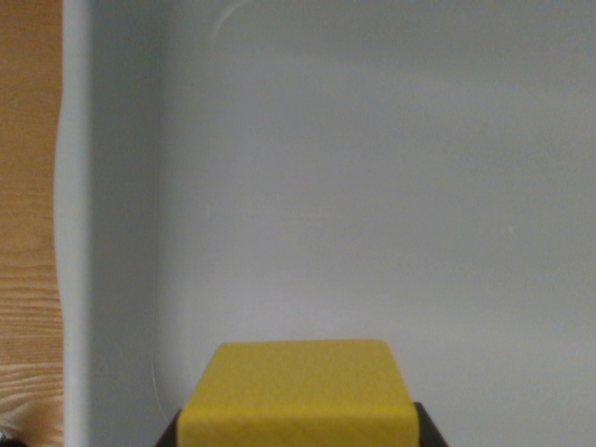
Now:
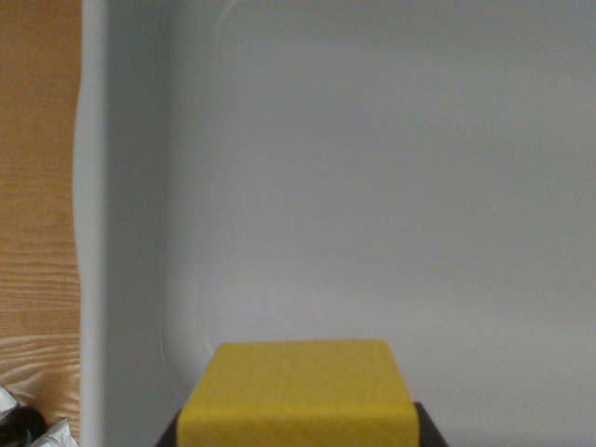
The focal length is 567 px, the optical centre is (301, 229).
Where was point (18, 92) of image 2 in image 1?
[0, 107]
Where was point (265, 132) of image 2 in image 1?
[265, 149]
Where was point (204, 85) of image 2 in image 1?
[199, 99]
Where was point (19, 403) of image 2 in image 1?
[4, 435]
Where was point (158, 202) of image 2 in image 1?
[150, 225]
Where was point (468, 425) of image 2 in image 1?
out of view
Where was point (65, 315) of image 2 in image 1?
[52, 342]
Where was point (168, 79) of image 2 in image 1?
[160, 93]
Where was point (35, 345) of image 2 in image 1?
[21, 375]
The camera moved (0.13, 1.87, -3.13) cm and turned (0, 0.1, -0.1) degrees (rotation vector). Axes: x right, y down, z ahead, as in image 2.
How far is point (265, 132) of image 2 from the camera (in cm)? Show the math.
Same point in image 1: (265, 149)
Lens distortion: small
Corrected for the turn = (265, 149) rotated by (0, -0.1, 0.1) degrees = (264, 149)
Parallax in y = 149 − 132 = 17 px
Pixels from centre = 149 − 229 = -80 px
Depth = (focal length × move down − pixels from centre × move ahead) ÷ parallax = (567 × 1.87 − (-80) × (-3.13)) ÷ 17 = (1060.29 − 250.4) ÷ 17 = 809.89 ÷ 17 = 47.6 cm
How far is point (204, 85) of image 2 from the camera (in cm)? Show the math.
Same point in image 1: (199, 99)
Lens distortion: small
Corrected for the turn = (199, 99) rotated by (0, -0.1, 0.1) degrees = (198, 99)
Parallax in y = 99 − 85 = 14 px
Pixels from centre = 99 − 229 = -130 px
Depth = (focal length × move down − pixels from centre × move ahead) ÷ parallax = (567 × 1.87 − (-130) × (-3.13)) ÷ 14 = (1060.29 − 406.9) ÷ 14 = 653.39 ÷ 14 = 46.7 cm
